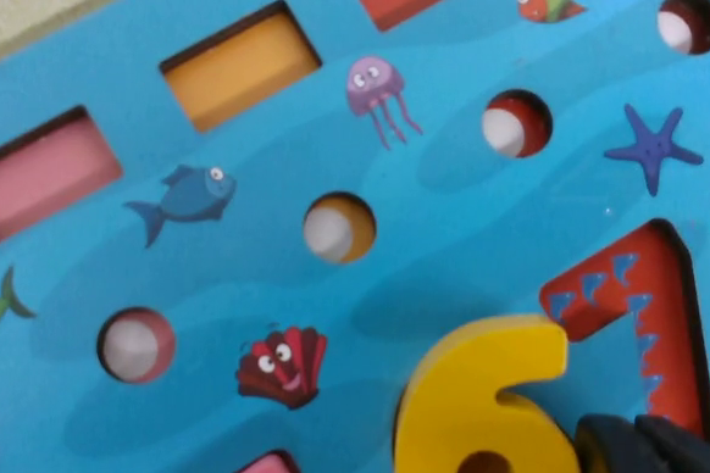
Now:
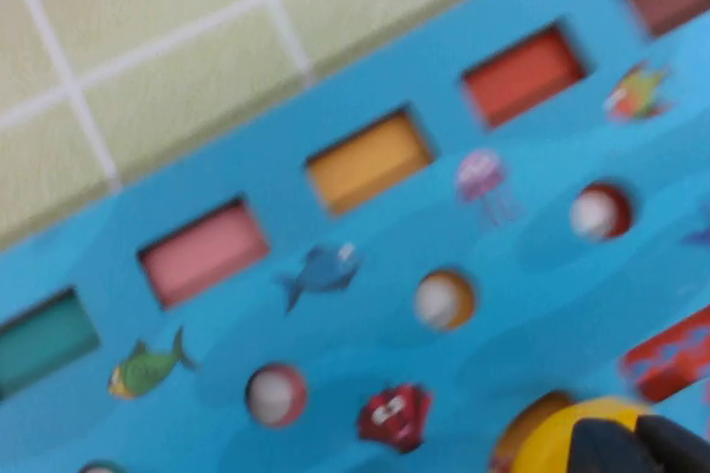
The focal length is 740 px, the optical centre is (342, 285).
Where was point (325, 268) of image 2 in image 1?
[192, 193]
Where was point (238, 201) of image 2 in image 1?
[81, 114]
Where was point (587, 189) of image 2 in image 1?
[495, 101]
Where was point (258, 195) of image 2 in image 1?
[103, 108]
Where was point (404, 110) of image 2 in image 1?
[283, 8]
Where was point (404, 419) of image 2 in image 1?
[294, 369]
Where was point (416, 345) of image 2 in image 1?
[306, 281]
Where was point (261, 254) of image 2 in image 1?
[115, 177]
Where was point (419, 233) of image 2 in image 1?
[306, 150]
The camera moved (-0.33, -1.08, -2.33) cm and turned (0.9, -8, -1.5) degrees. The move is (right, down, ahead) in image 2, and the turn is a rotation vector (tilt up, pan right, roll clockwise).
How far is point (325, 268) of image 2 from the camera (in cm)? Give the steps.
Match in image 1: (192, 193)
Lens distortion: small
With the camera's turn undone = (192, 193) rotated by (-0.9, 8, 1.5) degrees = (300, 204)
Parallax in y = 204 - 268 = -64 px
Pixels from centre = 204 - 285 = -81 px
Depth = (focal length * move down - pixels from centre * move ahead) / parallax = (740 * (-1.08) - (-81) * (-2.33)) / (-64) = (-799.2 - 188.73) / (-64) = -987.93 / (-64) = 15.4 cm
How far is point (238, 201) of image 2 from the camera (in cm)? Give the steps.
Match in image 1: (81, 114)
Lens distortion: small
With the camera's turn undone = (81, 114) rotated by (-0.9, 8, 1.5) degrees = (197, 127)
Parallax in y = 127 - 201 = -74 px
Pixels from centre = 127 - 285 = -158 px
Depth = (focal length * move down - pixels from centre * move ahead) / parallax = (740 * (-1.08) - (-158) * (-2.33)) / (-74) = (-799.2 - 368.14) / (-74) = -1167.34 / (-74) = 15.8 cm
